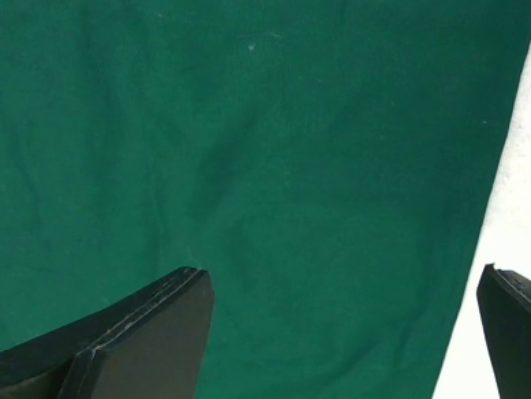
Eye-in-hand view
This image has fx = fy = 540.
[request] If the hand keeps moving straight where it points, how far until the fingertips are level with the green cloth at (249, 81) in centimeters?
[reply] approx. 13.5 cm
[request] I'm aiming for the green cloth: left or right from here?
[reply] left
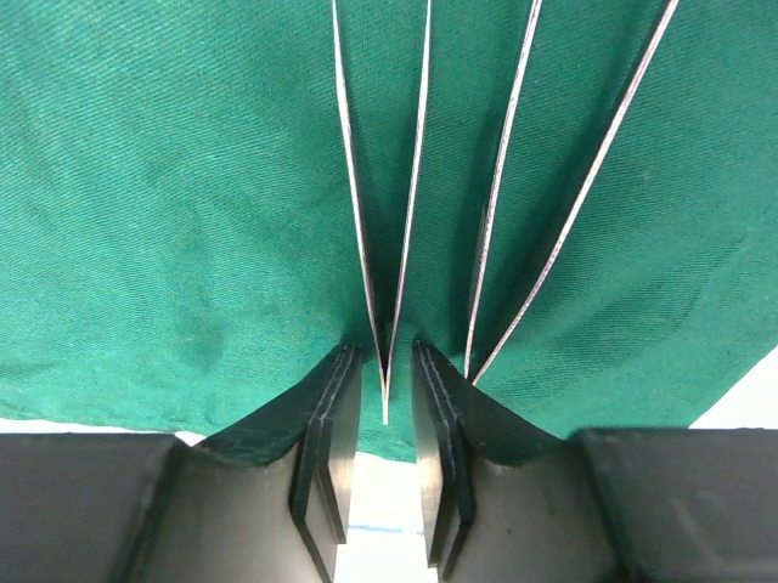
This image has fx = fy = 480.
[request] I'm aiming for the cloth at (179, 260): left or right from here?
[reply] left
